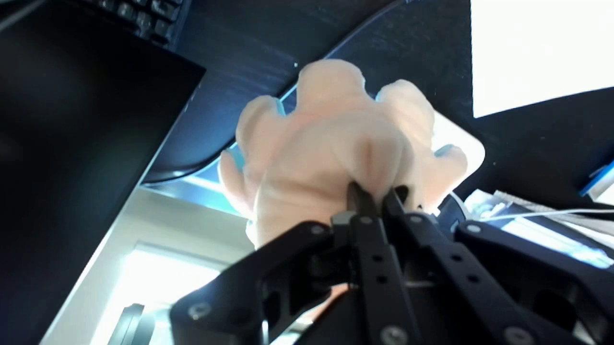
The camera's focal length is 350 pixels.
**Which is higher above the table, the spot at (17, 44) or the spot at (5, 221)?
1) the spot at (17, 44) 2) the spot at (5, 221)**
2

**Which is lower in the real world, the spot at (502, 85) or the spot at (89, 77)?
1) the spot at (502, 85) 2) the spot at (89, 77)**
1

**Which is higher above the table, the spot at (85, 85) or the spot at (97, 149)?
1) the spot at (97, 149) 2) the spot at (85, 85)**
1

